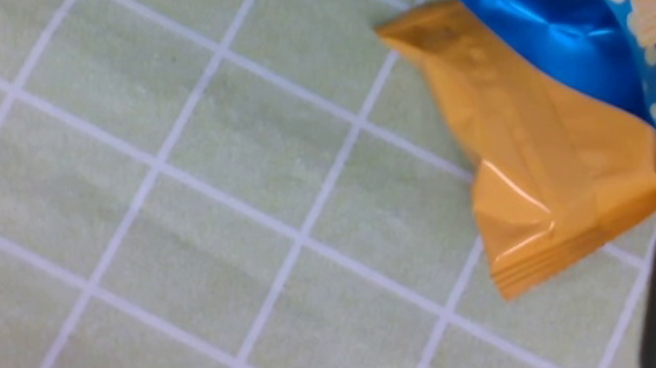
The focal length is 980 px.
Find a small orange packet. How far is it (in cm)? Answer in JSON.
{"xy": [572, 170], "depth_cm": 28.2}
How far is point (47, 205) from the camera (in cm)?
29.2
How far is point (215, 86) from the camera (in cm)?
30.4
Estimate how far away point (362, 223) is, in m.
0.30
